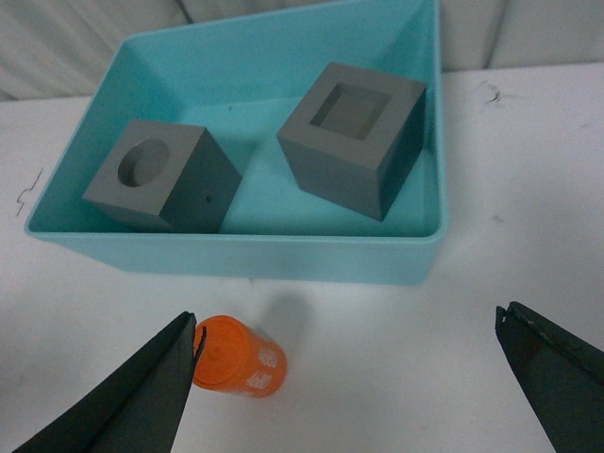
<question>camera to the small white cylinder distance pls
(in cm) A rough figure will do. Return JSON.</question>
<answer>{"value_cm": null}</answer>
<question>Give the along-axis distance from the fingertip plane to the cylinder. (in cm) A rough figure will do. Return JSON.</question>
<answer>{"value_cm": 8}</answer>
